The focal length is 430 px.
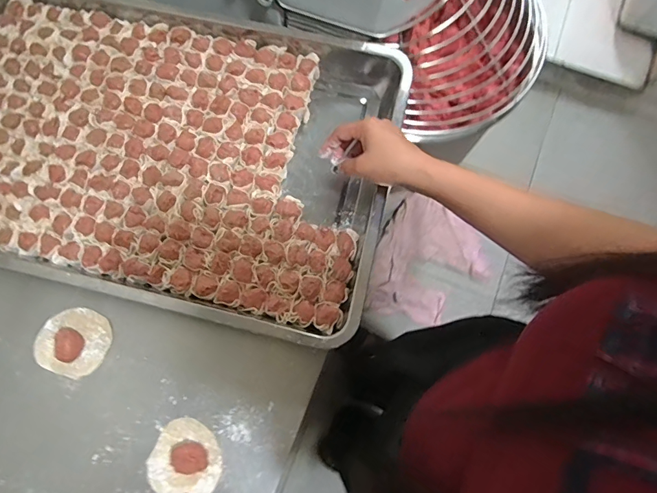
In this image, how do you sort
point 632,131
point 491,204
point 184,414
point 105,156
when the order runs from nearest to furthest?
point 491,204 → point 184,414 → point 105,156 → point 632,131

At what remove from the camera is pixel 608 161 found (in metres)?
1.69

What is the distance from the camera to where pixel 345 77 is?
0.61 meters

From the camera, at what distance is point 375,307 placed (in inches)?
52.41

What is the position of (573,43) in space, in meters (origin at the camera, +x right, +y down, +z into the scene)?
(0.760, -0.636, 1.465)

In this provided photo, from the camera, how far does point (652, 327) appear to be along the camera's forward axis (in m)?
0.19

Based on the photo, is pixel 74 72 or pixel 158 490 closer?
pixel 158 490

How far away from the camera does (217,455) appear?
1.527 ft

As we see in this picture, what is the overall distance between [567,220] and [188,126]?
433 millimetres

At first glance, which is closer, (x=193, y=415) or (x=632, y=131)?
(x=193, y=415)

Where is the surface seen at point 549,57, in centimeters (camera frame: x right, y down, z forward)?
(70.3, -60.5, 149.1)

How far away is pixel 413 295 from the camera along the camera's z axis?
4.349 feet

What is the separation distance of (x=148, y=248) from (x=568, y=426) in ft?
1.46

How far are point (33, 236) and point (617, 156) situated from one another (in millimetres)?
1846

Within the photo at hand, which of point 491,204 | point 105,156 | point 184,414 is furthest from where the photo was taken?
point 105,156

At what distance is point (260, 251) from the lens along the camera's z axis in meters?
0.50

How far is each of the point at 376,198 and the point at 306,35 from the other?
0.808 feet

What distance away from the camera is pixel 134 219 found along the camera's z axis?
0.50m

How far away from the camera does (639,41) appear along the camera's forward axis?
1520 mm

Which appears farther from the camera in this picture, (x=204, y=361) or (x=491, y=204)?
(x=204, y=361)

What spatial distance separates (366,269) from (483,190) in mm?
147

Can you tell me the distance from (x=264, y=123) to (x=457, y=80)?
1.272ft

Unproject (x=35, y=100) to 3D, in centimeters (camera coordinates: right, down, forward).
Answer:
(-38.3, -19.1, 53.3)
